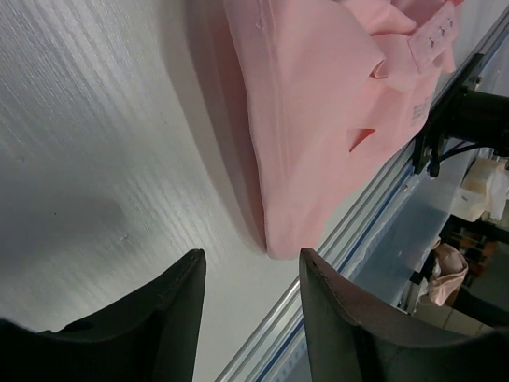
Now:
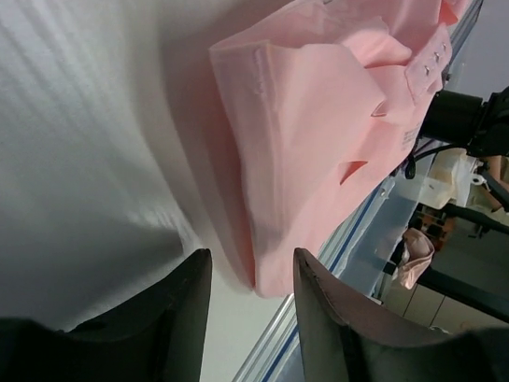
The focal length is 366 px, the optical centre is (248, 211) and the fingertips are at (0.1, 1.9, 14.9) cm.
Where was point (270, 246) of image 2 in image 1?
[276, 197]
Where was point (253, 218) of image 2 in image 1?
[260, 160]
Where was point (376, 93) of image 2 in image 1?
[375, 52]
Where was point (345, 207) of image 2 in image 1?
[355, 177]
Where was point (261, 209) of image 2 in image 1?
[265, 149]
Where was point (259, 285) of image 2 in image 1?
[269, 241]
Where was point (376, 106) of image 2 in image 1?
[376, 65]
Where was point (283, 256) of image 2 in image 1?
[289, 209]
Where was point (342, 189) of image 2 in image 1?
[351, 157]
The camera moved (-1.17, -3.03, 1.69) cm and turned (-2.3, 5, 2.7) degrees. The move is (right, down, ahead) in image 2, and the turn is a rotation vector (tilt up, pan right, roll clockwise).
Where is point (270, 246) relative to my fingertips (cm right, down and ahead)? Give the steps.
Same point in image 1: (276, 197)
Lens distortion: small
With the camera's turn undone = (276, 197) rotated by (2.3, -5, -2.7) degrees = (243, 182)
Shift in y = 182 − 246 = -64 px
Pixels from centre = 182 − 211 = -29 px
Depth = (focal length × move down − pixels from centre × move ahead) ÷ shift = (366 × (-3.03) − (-29) × 1.69) ÷ (-64) = (-1108.98 − (-49.01)) ÷ (-64) = -1059.97 ÷ (-64) = 16.6 cm
Right of the camera = (x − centre x) × depth ÷ focal length = (270 − 248) × 16.6 ÷ 366 = 1.0 cm
Down from the camera = (y − centre y) × depth ÷ focal length = (246 − 211) × 16.6 ÷ 366 = 1.6 cm
Offset = (right, down, depth) − fingertips = (1.0, 1.6, 16.6) − (0.1, 1.9, 14.9) = (0.9, -0.3, 1.7) cm
Would the fingertips close on that exact spot? maybe
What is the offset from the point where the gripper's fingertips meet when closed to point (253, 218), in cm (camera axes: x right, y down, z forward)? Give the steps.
Same point in image 1: (260, 160)
Lens distortion: small
With the camera's turn undone = (260, 160) rotated by (2.3, -5, -2.7) degrees = (225, 145)
Shift in y = 145 − 218 = -73 px
Pixels from centre = 145 − 211 = -66 px
Depth = (focal length × move down − pixels from centre × move ahead) ÷ shift = (366 × (-3.03) − (-66) × 1.69) ÷ (-73) = (-1108.98 − (-111.54)) ÷ (-73) = -997.44 ÷ (-73) = 13.7 cm
Right of the camera = (x − centre x) × depth ÷ focal length = (253 − 248) × 13.7 ÷ 366 = 0.2 cm
Down from the camera = (y − centre y) × depth ÷ focal length = (218 − 211) × 13.7 ÷ 366 = 0.3 cm
Offset = (right, down, depth) − fingertips = (0.2, 0.3, 13.7) − (0.1, 1.9, 14.9) = (0.1, -1.6, -1.2) cm
Would the fingertips close on that exact spot? no
